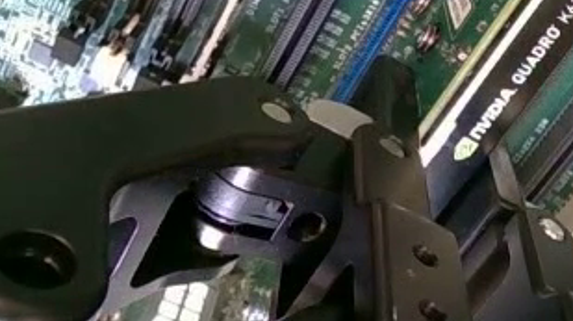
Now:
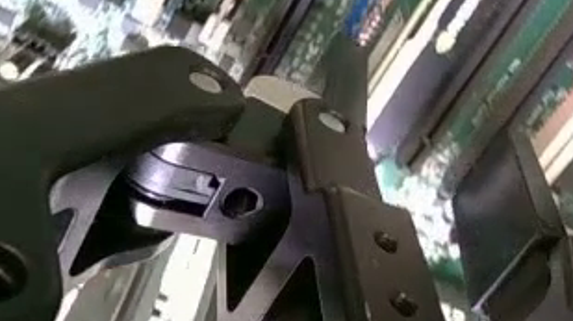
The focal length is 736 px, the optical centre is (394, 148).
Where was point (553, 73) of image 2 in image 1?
out of view
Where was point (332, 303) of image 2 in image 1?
on the gripper
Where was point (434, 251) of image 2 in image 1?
out of view
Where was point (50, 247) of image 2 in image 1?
on the gripper
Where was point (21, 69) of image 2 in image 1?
out of view
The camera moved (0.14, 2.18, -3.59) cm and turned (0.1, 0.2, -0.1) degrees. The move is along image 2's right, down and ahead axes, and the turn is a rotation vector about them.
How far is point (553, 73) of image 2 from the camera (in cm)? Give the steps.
In image 1: out of view, so can't triangulate
Depth by eye ~ 24.3 cm
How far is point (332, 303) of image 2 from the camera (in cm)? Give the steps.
In image 1: it moves with the camera, so can't triangulate
Depth by eye ~ 8.1 cm
